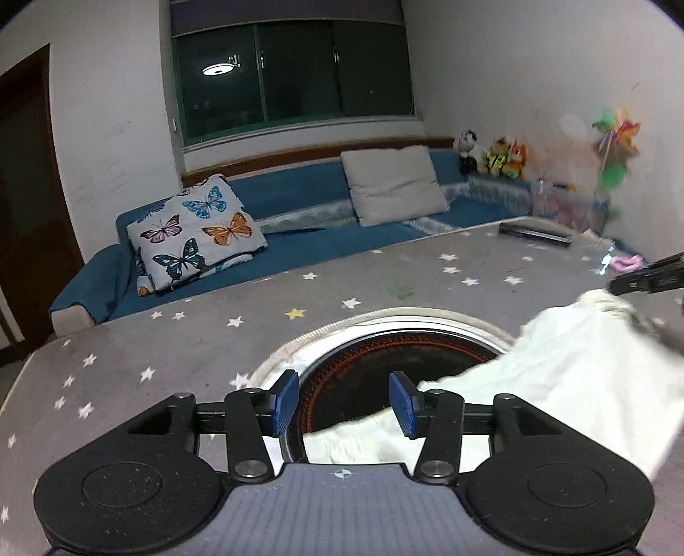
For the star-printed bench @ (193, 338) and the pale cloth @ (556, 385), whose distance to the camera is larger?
The star-printed bench

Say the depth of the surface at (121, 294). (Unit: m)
1.29 m

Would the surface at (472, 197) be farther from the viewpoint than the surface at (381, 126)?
Nope

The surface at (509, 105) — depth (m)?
1.61 m

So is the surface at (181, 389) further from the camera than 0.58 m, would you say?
Nope

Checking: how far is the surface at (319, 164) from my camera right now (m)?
1.75 m

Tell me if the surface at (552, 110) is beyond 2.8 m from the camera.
Nope

